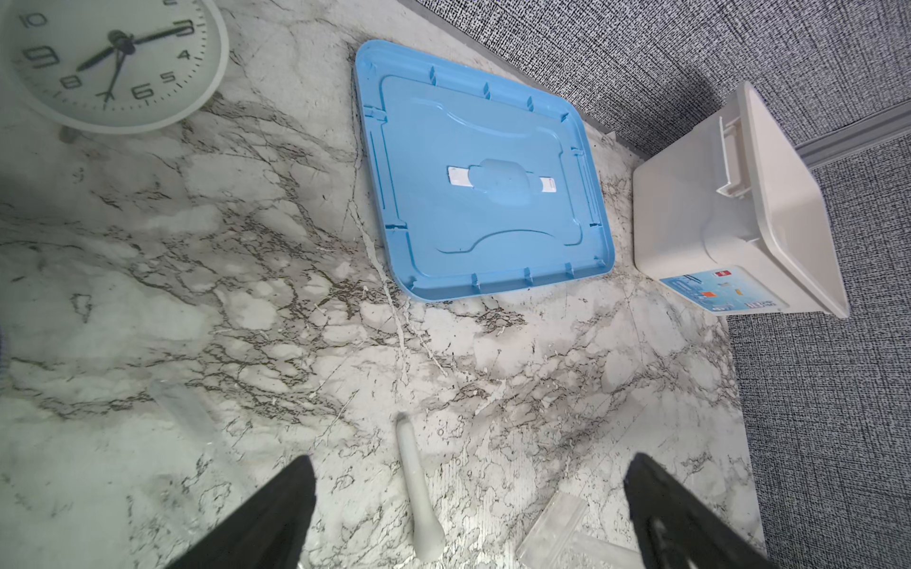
In this photo, which way should my eyes move to go from the white pestle-like stick located at 428,530 to the white clock located at 115,66, right or left?
left
After turning this image a quarter turn counterclockwise, is the white clock located at 115,66 below or above the white pestle-like stick located at 428,530?
below
